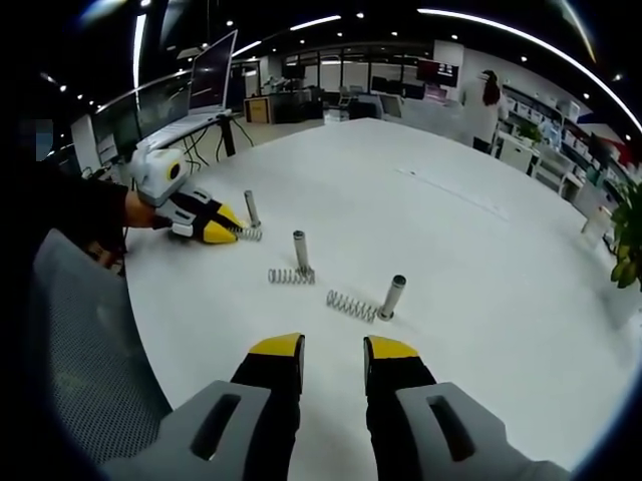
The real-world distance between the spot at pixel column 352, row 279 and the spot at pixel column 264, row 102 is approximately 5.244 metres.
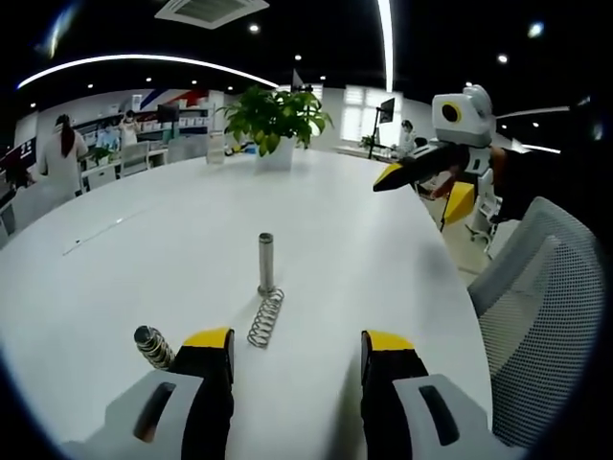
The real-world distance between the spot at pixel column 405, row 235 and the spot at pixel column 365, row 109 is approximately 5.777 metres.
